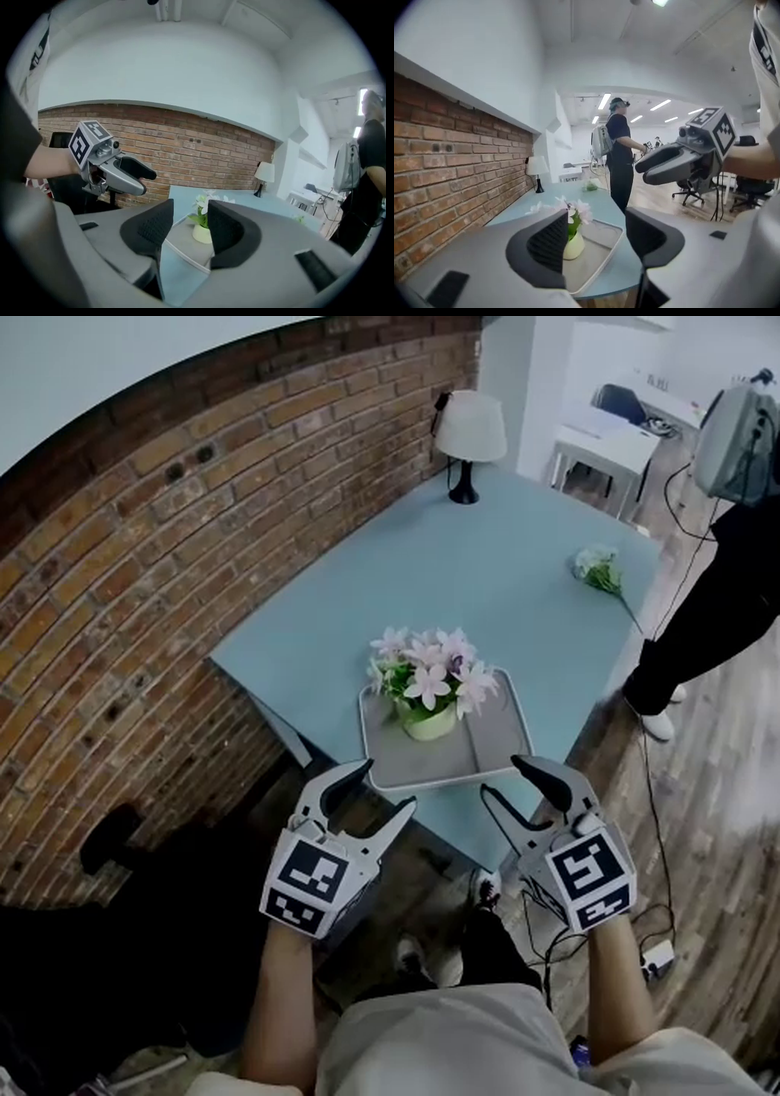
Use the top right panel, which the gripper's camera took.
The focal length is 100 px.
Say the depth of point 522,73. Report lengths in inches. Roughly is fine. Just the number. 28
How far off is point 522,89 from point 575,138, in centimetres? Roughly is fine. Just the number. 397
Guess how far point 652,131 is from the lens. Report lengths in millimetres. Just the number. 4610
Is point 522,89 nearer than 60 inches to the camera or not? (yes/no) Yes.
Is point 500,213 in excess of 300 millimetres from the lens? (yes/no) Yes.
